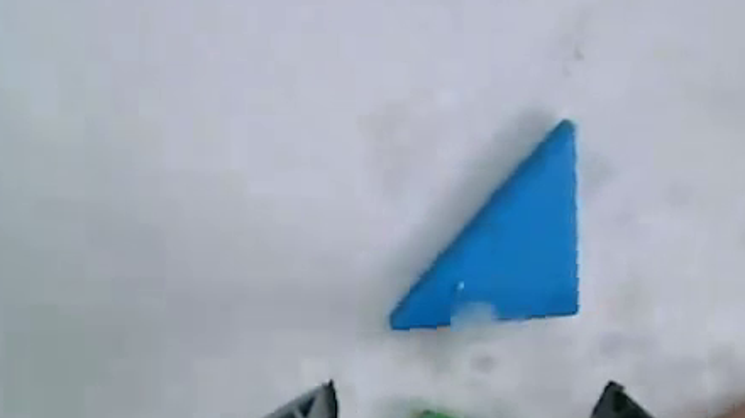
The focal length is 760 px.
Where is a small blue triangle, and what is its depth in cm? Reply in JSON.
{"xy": [508, 253], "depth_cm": 12.9}
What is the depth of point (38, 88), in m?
0.126
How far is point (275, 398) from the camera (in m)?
0.149
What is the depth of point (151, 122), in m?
0.128
